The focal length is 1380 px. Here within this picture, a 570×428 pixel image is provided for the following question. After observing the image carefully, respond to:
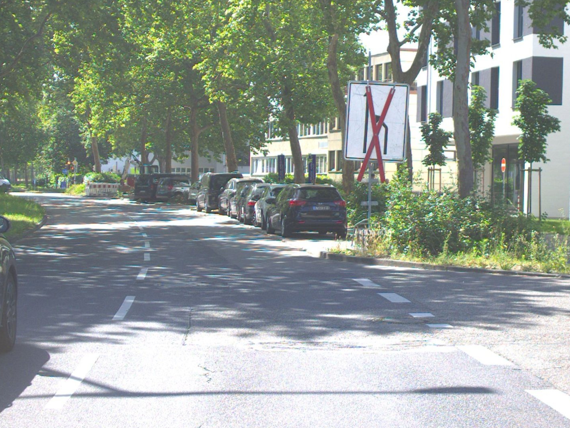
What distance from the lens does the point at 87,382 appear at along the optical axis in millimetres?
10596

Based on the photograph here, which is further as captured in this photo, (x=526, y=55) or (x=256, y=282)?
(x=526, y=55)

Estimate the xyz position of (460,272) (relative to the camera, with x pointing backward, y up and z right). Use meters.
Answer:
(-23.24, -0.98, 2.97)

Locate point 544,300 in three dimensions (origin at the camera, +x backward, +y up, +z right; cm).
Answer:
(-1801, -112, 339)

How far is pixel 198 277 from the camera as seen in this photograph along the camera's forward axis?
22125mm

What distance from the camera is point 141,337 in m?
13.9

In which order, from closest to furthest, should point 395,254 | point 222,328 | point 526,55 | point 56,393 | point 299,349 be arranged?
point 56,393 < point 299,349 < point 222,328 < point 395,254 < point 526,55

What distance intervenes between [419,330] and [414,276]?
827cm

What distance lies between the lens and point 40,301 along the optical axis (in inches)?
691

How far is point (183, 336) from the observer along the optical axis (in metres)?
14.0

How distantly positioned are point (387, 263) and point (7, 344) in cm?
1434

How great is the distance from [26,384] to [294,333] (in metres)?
4.32

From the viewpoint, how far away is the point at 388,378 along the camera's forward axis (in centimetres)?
1102

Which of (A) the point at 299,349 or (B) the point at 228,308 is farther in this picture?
(B) the point at 228,308

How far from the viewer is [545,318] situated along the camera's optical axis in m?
15.8

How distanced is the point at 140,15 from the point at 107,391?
1993 inches

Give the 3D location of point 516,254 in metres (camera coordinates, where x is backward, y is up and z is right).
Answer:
(-24.18, -0.71, 4.08)

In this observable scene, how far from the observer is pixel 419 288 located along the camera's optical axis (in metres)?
19.7

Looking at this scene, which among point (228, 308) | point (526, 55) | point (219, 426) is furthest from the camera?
point (526, 55)

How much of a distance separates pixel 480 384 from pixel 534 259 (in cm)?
1329

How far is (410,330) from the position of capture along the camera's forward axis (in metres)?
14.4

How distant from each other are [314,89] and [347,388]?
47.8 meters

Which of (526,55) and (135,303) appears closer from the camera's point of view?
(135,303)
